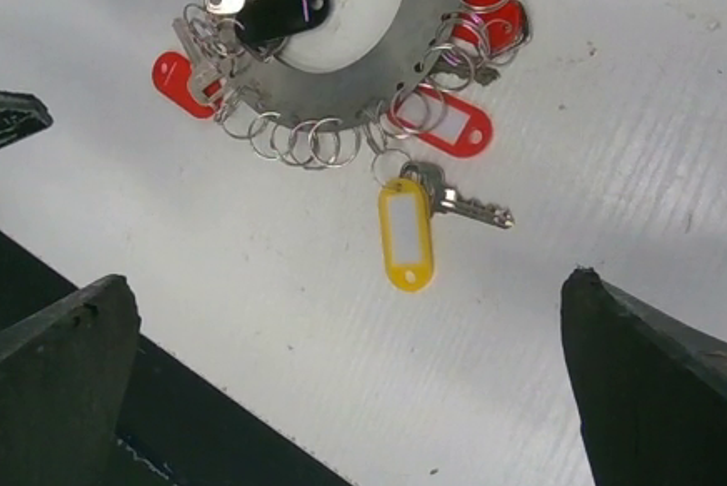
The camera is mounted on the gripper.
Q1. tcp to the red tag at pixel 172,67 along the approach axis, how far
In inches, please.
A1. 8 inches ahead.

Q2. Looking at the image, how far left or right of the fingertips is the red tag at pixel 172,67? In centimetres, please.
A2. Approximately 9 centimetres left.

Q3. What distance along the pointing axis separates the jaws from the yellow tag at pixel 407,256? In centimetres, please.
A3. 10 centimetres or so.

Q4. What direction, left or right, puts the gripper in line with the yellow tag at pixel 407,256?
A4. The yellow tag at pixel 407,256? right.

